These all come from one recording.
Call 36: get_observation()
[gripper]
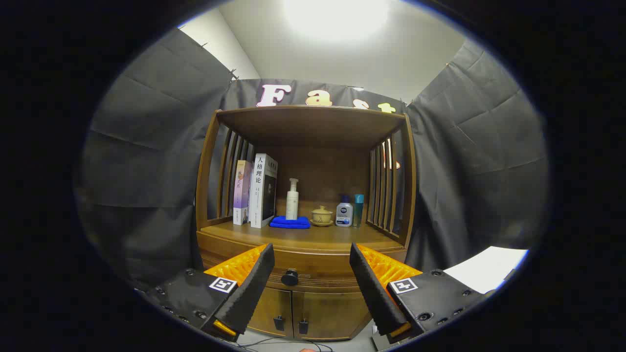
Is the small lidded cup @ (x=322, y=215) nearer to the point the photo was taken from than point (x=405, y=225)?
No

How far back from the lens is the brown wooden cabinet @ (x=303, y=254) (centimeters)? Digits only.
31

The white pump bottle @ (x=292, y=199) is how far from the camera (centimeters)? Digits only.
59

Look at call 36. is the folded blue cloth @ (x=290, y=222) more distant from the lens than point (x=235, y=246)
Yes

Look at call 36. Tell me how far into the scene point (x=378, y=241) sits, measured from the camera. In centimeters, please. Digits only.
38

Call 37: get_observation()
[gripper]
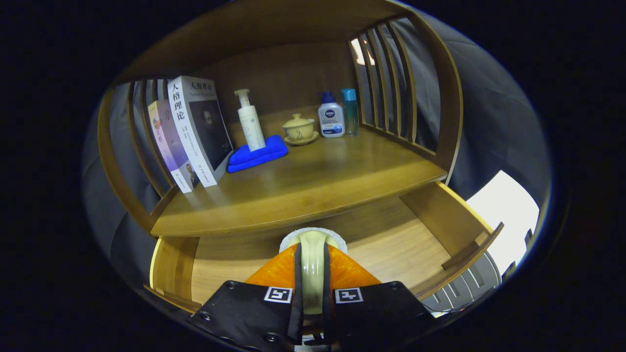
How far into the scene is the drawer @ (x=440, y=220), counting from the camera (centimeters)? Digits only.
20

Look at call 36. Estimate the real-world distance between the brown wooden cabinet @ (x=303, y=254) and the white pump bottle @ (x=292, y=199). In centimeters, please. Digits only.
31

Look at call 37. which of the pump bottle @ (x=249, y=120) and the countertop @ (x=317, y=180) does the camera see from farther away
pump bottle

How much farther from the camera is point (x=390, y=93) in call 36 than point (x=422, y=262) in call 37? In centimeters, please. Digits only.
154

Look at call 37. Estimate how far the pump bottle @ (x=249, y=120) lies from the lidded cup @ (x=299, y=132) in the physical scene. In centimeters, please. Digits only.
12

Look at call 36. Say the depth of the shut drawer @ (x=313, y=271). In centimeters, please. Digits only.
30

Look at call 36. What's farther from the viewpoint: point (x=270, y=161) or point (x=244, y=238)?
point (x=270, y=161)

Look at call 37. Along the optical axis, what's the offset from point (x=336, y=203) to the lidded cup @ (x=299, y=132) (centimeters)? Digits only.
16

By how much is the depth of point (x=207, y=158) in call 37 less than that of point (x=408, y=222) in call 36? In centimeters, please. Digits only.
7

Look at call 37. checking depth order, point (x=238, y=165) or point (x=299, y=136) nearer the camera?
point (x=238, y=165)

